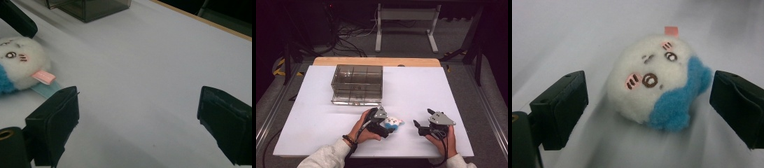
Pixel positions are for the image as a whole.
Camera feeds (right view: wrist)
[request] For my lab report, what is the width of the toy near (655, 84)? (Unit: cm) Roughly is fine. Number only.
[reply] 5
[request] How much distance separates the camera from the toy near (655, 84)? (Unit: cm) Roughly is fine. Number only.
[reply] 8
